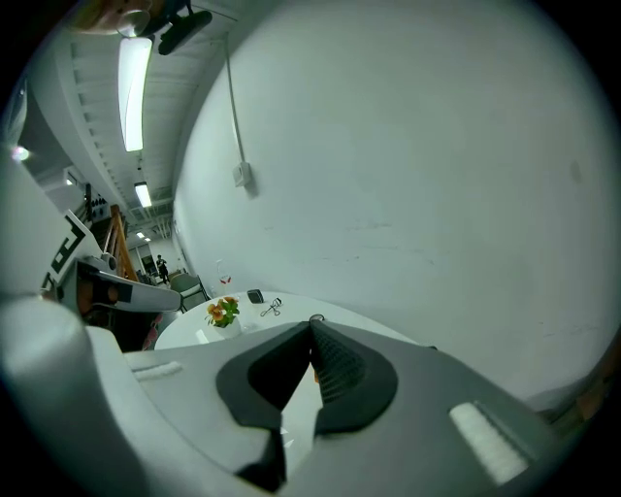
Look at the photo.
Distance, pixel (389, 185) to pixel (408, 208) (m)? No need to be exact. -> around 0.07 meters
Distance, pixel (189, 172) to pixel (388, 241) (m)? No need to be exact. -> around 1.84 meters
Distance, pixel (413, 314) to pixel (227, 317) (m)? No need to be exact. -> around 0.56 meters
I want to know how far pixel (408, 208) is from the camera. (Unit: m) No need to be exact. -> around 0.29 meters
Which lies at the greater depth: pixel (227, 317) or pixel (388, 241)? -> pixel (227, 317)
